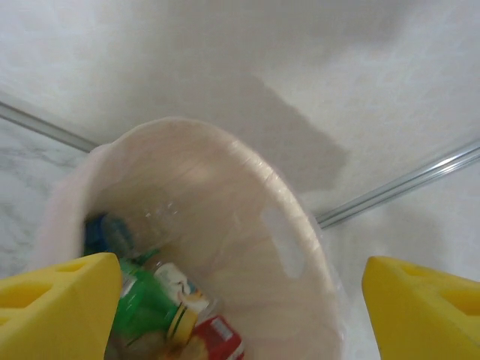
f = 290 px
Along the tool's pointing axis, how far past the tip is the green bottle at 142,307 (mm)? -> 107 millimetres
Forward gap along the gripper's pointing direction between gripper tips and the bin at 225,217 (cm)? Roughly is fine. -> 24 centimetres
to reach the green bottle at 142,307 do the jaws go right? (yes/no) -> No
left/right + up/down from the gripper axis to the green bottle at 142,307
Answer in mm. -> Left: 93 millimetres and down: 166 millimetres
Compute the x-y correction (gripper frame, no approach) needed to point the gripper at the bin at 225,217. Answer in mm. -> Left: 23 millimetres and down: 158 millimetres
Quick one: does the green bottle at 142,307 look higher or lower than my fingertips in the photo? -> Lower
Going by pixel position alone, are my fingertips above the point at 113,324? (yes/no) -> Yes
